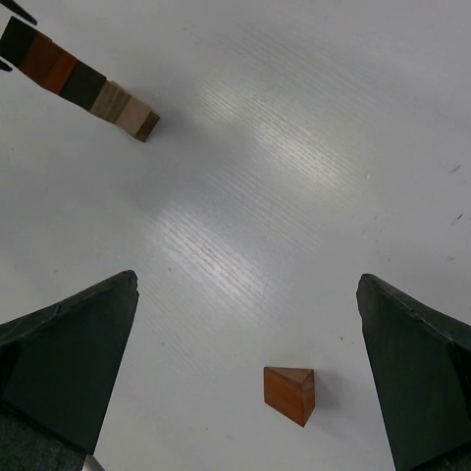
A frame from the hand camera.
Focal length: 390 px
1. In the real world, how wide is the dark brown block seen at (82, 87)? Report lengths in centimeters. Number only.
2.5
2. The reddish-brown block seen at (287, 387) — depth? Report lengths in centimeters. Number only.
28.2
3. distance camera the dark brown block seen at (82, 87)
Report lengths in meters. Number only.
0.284
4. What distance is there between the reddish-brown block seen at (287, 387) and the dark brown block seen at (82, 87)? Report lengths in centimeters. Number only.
26.8
